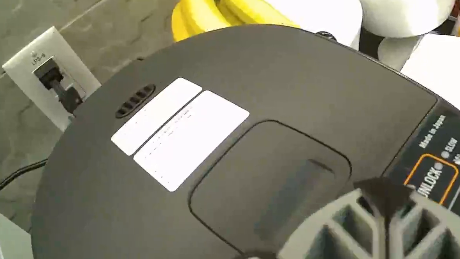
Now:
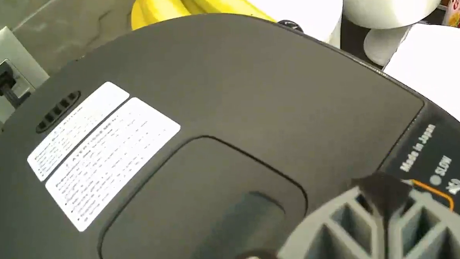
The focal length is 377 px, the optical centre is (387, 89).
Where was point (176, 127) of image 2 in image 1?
[246, 114]
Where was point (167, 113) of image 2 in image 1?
[237, 103]
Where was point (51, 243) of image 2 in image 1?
[141, 202]
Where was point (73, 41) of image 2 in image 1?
[115, 42]
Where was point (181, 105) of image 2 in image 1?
[245, 97]
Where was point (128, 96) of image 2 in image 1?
[201, 89]
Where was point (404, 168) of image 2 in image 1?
[421, 146]
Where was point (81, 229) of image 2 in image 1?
[172, 189]
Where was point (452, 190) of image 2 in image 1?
[457, 161]
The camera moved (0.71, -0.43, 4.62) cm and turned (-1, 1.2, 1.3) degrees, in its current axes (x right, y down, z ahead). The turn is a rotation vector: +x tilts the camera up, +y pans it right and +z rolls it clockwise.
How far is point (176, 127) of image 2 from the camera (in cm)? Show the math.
In image 1: (246, 114)
Lens distortion: too large to triangulate
Estimated depth ≈ 14.4 cm
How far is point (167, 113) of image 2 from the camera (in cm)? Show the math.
In image 1: (237, 103)
Lens distortion: too large to triangulate
Estimated depth ≈ 15.0 cm
